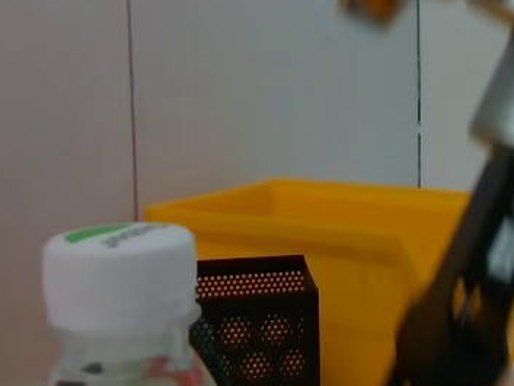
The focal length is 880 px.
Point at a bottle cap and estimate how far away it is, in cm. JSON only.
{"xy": [115, 280], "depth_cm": 18.2}
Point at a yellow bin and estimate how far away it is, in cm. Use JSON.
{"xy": [372, 243], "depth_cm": 48.1}
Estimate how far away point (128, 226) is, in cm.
20.5
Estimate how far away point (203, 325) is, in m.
0.400
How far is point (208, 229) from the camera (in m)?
0.535
